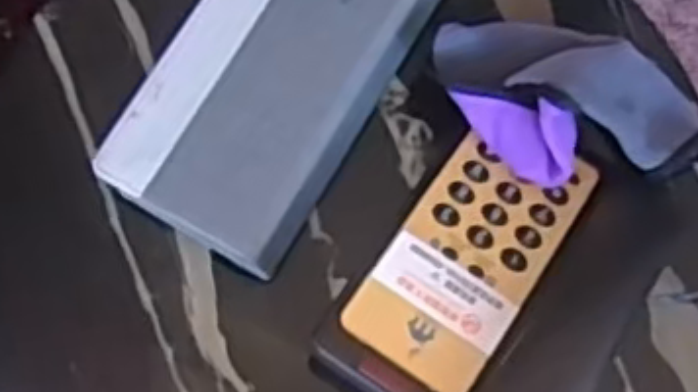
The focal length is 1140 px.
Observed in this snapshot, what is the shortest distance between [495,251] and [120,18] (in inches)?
11.42

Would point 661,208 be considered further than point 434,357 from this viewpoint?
Yes

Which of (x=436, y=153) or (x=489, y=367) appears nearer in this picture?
(x=489, y=367)

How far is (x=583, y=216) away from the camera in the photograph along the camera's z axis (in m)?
0.695

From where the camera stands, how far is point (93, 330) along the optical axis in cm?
69.3

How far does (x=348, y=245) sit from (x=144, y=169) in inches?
5.28

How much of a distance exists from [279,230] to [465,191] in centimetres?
11.4

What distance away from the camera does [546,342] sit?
0.664 metres

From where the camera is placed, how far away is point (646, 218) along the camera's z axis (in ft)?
2.332

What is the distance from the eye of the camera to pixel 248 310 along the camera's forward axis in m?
0.703

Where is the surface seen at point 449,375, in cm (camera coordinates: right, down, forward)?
(5.7, 10.0, 64.1)

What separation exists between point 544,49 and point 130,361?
319 mm

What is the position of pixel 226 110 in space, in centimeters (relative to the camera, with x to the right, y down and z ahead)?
(-7.5, -5.2, 69.4)

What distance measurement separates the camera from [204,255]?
0.712 metres

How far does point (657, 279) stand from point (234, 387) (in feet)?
0.883

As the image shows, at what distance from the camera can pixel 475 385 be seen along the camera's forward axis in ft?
2.093

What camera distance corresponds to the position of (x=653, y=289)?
70.7cm

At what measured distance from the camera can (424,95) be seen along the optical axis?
0.749 m

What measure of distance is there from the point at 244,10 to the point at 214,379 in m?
0.230

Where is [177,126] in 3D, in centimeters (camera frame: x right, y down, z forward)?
(-10.4, -4.2, 69.2)

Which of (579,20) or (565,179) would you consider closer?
(565,179)
